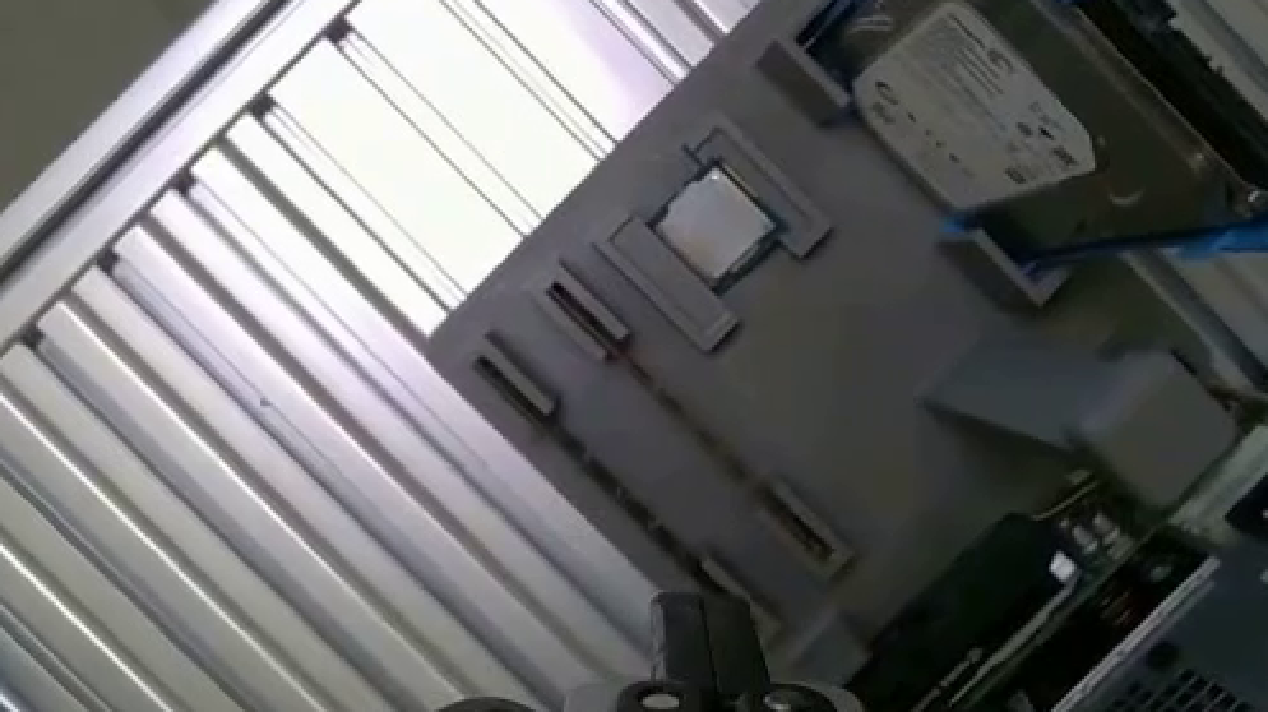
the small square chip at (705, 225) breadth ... 34 mm
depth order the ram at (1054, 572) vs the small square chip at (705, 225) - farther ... the small square chip
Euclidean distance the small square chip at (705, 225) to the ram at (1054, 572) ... 159 mm
